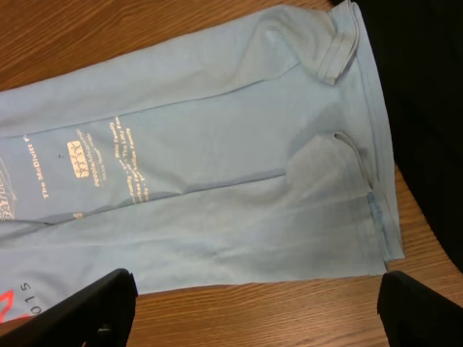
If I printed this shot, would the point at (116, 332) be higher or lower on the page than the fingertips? lower
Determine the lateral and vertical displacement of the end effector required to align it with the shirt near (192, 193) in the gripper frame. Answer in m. left 0.067 meters, down 0.081 meters
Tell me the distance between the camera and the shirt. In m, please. ~0.320 meters
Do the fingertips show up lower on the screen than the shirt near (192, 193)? yes
